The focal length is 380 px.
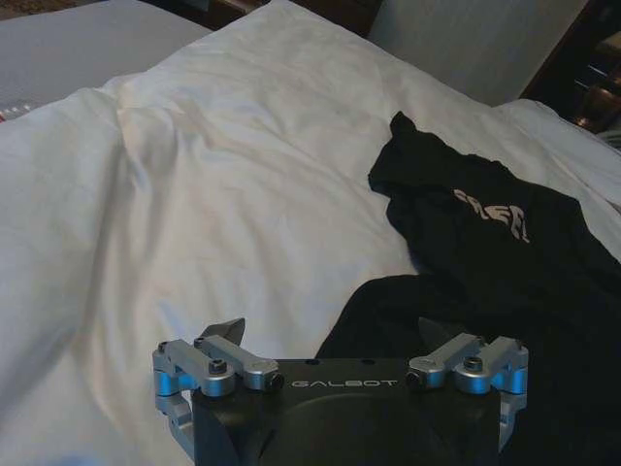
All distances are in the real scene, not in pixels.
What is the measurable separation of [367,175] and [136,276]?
334 millimetres

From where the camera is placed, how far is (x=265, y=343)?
26.3cm

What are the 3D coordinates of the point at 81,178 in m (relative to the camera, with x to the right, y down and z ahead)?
(-0.176, -0.046, 0.290)

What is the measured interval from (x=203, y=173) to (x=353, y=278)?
19.3 cm

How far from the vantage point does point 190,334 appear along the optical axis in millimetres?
249

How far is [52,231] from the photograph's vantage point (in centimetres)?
24.1

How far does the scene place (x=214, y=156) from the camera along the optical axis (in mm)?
423

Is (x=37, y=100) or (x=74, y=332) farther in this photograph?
(x=37, y=100)

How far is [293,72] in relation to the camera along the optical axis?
0.772 metres

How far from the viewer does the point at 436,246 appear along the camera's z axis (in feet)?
1.288

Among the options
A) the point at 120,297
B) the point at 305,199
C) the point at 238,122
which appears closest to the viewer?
the point at 120,297

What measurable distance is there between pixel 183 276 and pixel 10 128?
0.616 ft

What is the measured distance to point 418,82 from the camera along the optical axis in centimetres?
121.9

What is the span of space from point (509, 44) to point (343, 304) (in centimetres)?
373.3

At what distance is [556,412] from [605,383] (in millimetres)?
100

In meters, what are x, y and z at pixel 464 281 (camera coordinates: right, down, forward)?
(0.143, 0.040, 0.359)

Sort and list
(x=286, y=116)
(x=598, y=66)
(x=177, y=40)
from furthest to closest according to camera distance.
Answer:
(x=598, y=66) → (x=177, y=40) → (x=286, y=116)

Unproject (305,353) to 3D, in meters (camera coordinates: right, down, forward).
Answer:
(-0.005, 0.081, 0.268)

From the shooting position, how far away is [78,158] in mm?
304

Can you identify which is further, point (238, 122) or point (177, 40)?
point (177, 40)

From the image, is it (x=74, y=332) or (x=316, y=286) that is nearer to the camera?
(x=74, y=332)

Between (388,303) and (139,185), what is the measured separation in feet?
0.801

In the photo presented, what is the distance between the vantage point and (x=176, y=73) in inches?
21.75
